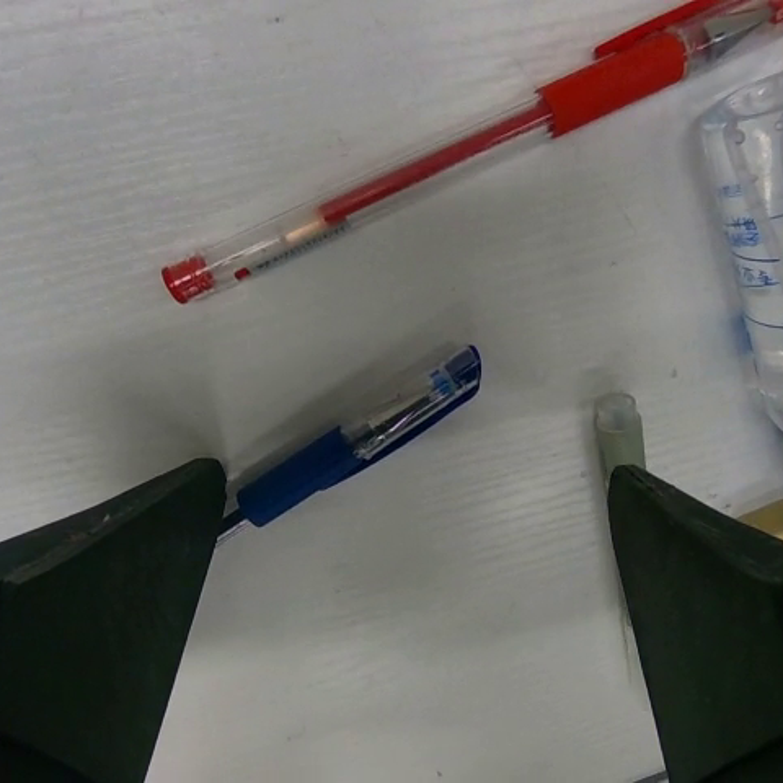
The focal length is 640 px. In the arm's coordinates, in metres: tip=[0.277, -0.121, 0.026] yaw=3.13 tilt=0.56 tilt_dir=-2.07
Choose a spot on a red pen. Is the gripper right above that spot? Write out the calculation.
Red pen: at (700, 33)
Where the gripper would land: (401, 453)
Error right in the picture ≈ 0.061 m
Error up in the picture ≈ 0.093 m
Picture right, in the arm's axes = (cos(yaw), sin(yaw)) = (cos(3.13), sin(3.13)) = (-1.000, 0.012)
Picture up, in the arm's axes = (-sin(yaw), cos(yaw)) = (-0.012, -1.000)
Move = error right × picture right + error up × picture up = 0.061 × (-1.000, 0.012) + 0.093 × (-0.012, -1.000) = (-0.062, -0.092) m
New position = tip + move = (0.277, -0.121) + (-0.062, -0.092) = (0.215, -0.213) m
Length of the move = √((-0.062)² + (-0.092)²) = 0.111 m
Lined up (within 0.02 m)? 0.111 ≥ 0.02, so no
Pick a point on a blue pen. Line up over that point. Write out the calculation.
Blue pen: at (353, 447)
Where the gripper would land: (401, 453)
Error right in the picture ≈ -0.013 m
Error up in the picture ≈ 0.006 m
Picture right, in the arm's axes = (cos(yaw), sin(yaw)) = (cos(3.13), sin(3.13)) = (-1.000, 0.012)
Picture up, in the arm's axes = (-sin(yaw), cos(yaw)) = (-0.012, -1.000)
Move = error right × picture right + error up × picture up = -0.013 × (-1.000, 0.012) + 0.006 × (-0.012, -1.000) = (0.013, -0.006) m
New position = tip + move = (0.277, -0.121) + (0.013, -0.006) = (0.290, -0.127) m
Length of the move = √(0.013² + (-0.006)²) = 0.014 m
Lined up before moving (within 0.02 m)? 0.014 < 0.02, so yes
